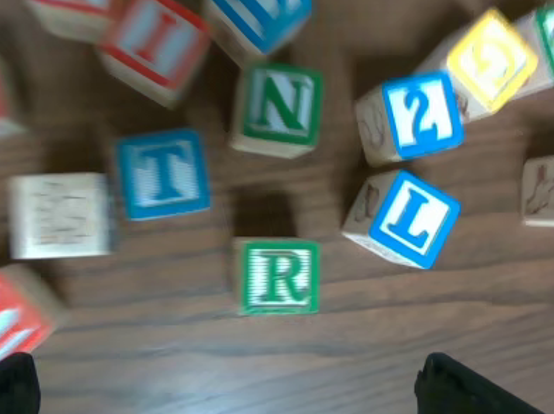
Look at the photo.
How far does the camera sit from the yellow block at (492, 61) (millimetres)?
approximately 183 millimetres
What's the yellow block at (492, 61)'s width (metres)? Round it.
approximately 0.03 metres
